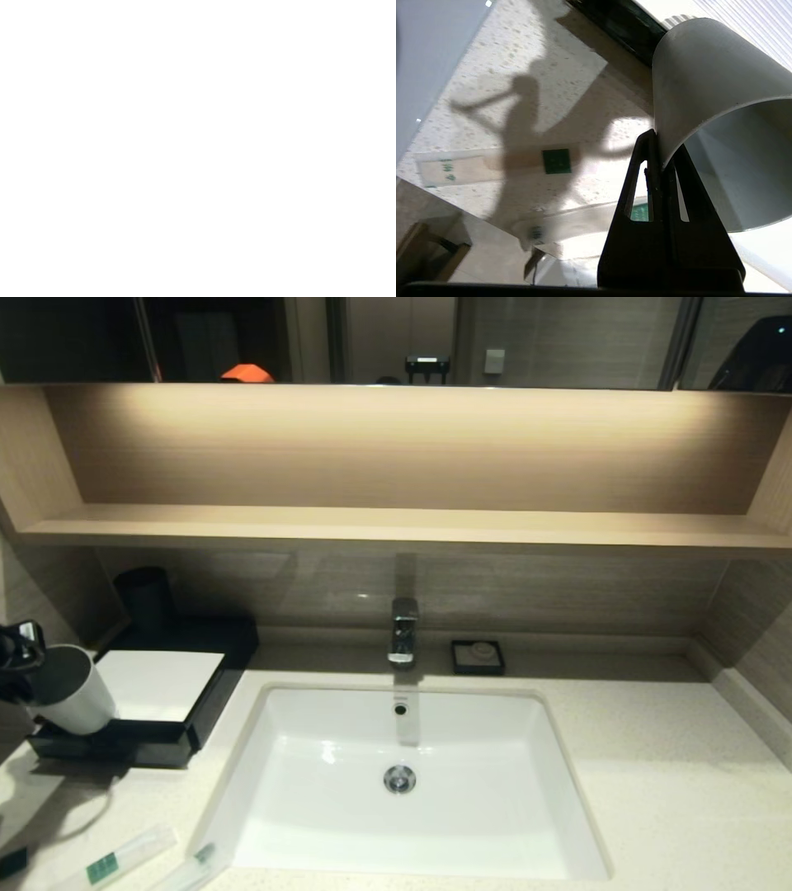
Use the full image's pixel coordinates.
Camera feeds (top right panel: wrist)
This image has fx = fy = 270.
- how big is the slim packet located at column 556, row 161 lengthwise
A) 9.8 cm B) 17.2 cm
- B
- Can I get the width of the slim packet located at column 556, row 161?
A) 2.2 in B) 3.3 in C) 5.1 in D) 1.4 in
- D
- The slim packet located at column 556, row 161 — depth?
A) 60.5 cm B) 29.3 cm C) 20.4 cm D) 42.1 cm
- B
